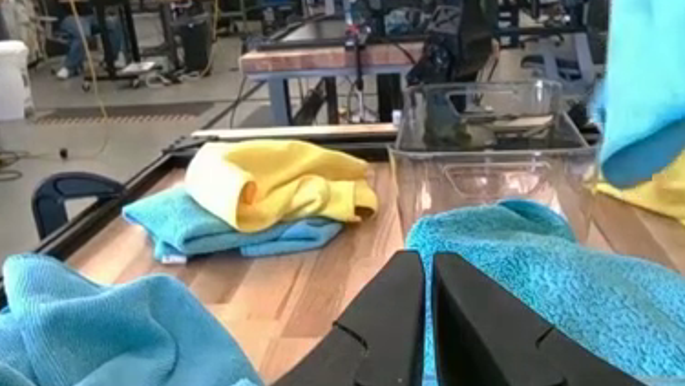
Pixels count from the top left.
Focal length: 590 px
Of the spot at pixel (x=632, y=284) and the spot at pixel (x=41, y=107), the one nearer the lens is the spot at pixel (x=632, y=284).
Of the spot at pixel (x=263, y=13) and the spot at pixel (x=278, y=77), the one nearer the lens is the spot at pixel (x=278, y=77).
Of the spot at pixel (x=492, y=39) and the spot at pixel (x=97, y=63), the one nearer the lens is the spot at pixel (x=492, y=39).
A straight line from the spot at pixel (x=632, y=284) to the spot at pixel (x=411, y=306) would be twenty-four centimetres long.
